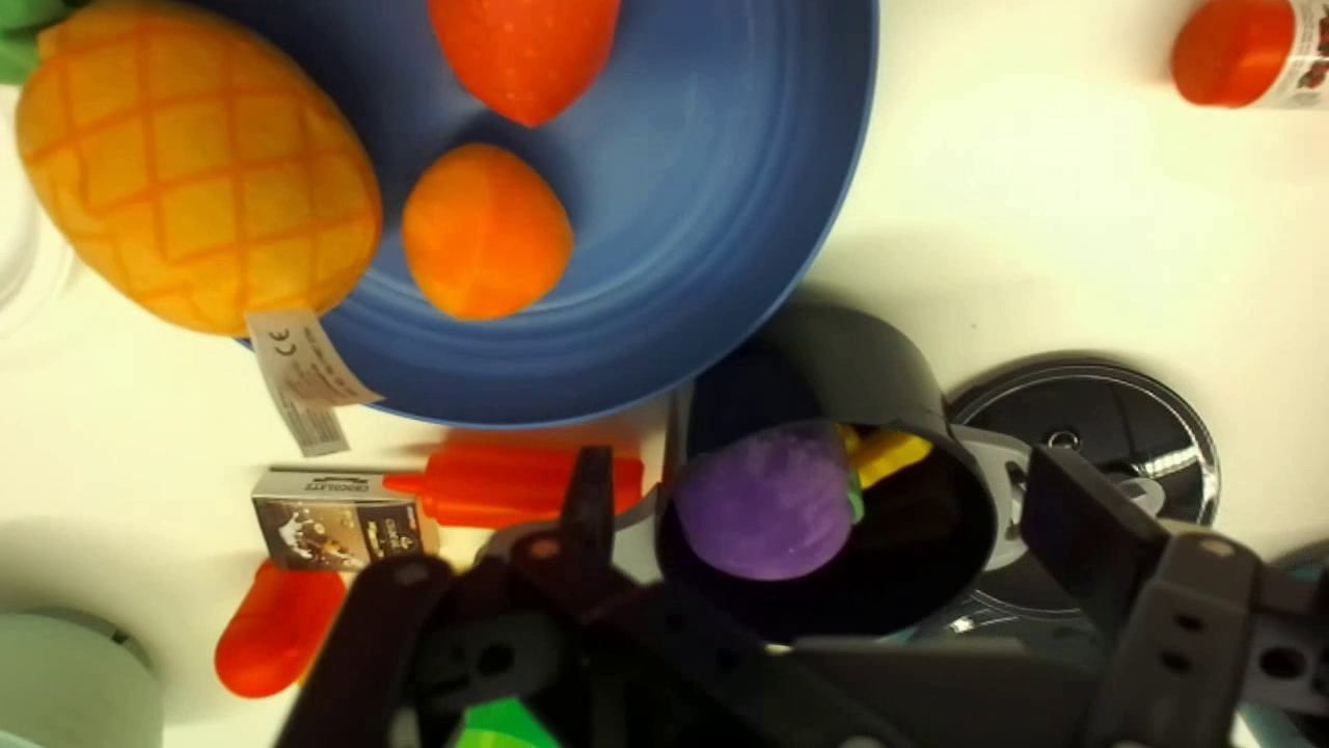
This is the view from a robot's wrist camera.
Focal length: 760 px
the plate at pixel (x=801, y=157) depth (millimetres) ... 253
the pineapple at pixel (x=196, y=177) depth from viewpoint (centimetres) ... 19.6
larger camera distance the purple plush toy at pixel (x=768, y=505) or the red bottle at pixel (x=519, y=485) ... red bottle
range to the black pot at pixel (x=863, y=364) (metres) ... 0.257
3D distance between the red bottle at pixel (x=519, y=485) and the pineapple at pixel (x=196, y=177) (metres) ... 0.173
